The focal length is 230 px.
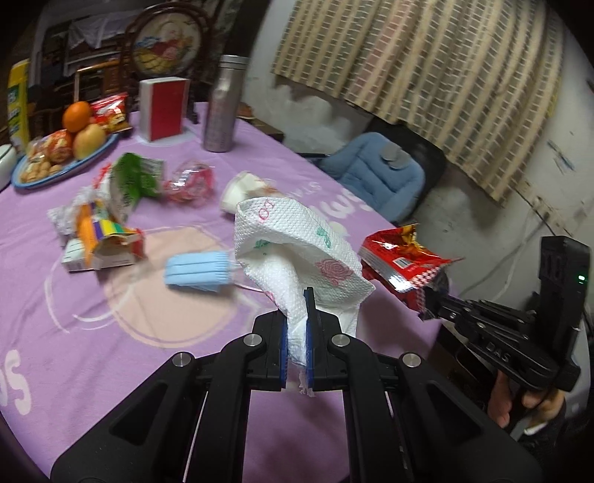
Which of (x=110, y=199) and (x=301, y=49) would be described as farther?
(x=301, y=49)

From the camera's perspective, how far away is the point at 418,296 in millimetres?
135

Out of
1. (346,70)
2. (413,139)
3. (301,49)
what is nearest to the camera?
(413,139)

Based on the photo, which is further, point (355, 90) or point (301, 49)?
point (301, 49)

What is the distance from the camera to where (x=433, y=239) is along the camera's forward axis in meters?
1.022

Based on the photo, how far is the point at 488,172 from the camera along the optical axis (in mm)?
643

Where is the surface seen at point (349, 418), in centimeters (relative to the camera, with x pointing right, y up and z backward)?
(1.4, -4.8, -4.6)

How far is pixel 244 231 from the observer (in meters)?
0.107

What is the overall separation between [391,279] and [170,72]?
67.0 centimetres

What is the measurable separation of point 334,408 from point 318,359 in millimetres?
154

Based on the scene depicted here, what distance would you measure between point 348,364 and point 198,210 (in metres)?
0.298

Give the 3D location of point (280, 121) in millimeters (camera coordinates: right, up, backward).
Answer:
(-118, 802, -1430)

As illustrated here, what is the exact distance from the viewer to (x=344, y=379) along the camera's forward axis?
0.063 m

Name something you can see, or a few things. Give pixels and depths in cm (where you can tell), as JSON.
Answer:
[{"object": "clear red wrapper", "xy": [189, 183]}, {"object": "printed paper towel", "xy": [297, 253], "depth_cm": 11.5}, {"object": "green wrapper", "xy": [132, 182], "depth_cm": 25.4}, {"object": "blue face mask", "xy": [198, 273], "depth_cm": 20.1}, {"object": "crumpled paper cup", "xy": [244, 189], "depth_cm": 30.3}, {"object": "torn carton", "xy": [104, 249], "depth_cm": 17.5}]

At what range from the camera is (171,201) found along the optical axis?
0.985 ft

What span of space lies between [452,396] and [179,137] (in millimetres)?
602

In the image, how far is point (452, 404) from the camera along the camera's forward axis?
1.62 inches

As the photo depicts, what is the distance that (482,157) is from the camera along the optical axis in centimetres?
59.3
